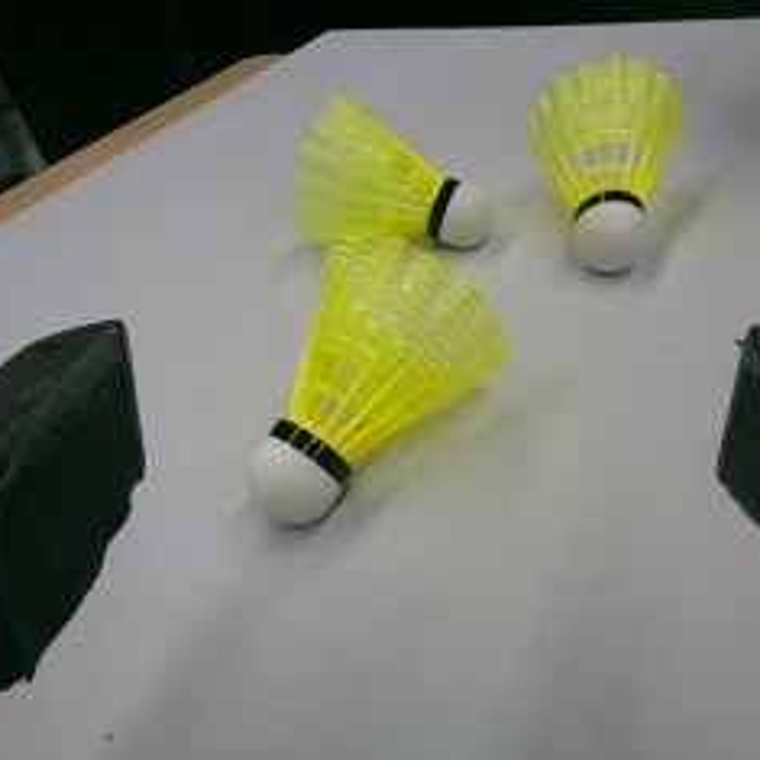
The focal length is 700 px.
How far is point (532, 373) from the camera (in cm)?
23.7
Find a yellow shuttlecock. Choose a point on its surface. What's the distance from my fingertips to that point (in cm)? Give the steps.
Where the fingertips would meet: pixel (415, 358), depth ≈ 10.8 cm
Yellow shuttlecock: pixel (606, 111), depth ≈ 27.4 cm
Forward = object depth − fingertip depth = 27.4 − 10.8 = 16.6 cm
Right of the fingertips ≈ 8.2 cm
Down from the fingertips ≈ -10.4 cm
Straight-line distance = √(forward² + right² + down²) = √(16.6² + 8.2² + (-10.4)²) = 21.2 cm
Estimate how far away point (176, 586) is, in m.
0.19
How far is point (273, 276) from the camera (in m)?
0.31
